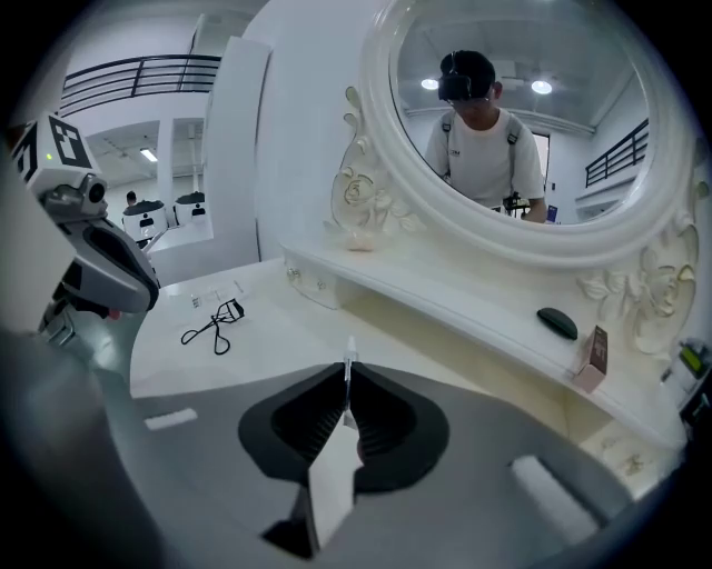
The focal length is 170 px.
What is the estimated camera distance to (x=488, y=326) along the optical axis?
0.401 ft

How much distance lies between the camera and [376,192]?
278 millimetres

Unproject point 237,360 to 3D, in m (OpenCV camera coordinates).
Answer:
(-0.135, 0.094, 0.164)

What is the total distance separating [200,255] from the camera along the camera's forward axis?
0.70 metres

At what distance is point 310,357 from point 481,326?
0.18 metres

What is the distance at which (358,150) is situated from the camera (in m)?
0.27

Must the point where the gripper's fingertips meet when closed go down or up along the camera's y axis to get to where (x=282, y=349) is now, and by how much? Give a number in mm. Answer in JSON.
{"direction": "down", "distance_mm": 33}

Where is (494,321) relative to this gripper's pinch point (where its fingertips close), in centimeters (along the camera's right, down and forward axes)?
(14.0, -1.4, 2.1)

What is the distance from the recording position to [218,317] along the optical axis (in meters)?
0.22

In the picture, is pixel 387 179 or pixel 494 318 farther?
pixel 387 179

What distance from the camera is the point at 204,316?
217mm

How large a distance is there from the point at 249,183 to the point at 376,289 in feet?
3.16

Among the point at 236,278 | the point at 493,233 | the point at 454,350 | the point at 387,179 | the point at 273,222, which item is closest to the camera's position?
the point at 493,233

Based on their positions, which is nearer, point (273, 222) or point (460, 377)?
point (460, 377)

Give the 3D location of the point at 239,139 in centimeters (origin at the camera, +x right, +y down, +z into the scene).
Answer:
(-57.0, -71.7, 60.5)

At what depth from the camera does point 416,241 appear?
25.3cm

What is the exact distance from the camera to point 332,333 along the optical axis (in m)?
0.23

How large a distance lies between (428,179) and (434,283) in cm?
14.4

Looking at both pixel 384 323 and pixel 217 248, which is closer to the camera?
pixel 384 323

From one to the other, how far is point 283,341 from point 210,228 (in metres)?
0.91

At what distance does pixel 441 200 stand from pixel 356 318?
0.21 meters

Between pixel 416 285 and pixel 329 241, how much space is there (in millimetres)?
200

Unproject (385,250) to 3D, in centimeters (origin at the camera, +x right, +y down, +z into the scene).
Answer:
(5.7, -5.2, 28.4)

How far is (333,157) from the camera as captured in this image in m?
0.37

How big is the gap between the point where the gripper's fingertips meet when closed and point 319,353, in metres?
0.10

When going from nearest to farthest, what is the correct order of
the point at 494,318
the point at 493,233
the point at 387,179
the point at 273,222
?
the point at 494,318 < the point at 493,233 < the point at 387,179 < the point at 273,222

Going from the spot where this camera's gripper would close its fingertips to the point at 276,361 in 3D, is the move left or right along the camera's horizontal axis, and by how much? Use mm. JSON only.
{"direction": "left", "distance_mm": 81}
